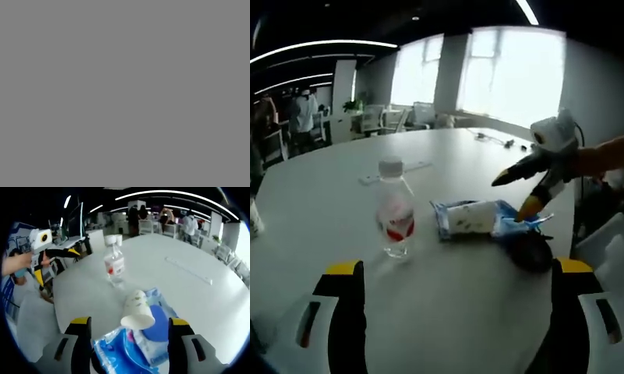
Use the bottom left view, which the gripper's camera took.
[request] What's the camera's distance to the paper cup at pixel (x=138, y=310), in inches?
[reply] 5.8
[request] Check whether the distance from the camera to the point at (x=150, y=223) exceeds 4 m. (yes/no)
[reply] no
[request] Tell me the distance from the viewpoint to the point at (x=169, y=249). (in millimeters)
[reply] 521
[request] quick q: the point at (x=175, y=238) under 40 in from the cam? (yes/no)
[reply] no
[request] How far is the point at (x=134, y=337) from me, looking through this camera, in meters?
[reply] 0.161
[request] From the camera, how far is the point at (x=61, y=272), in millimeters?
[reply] 429
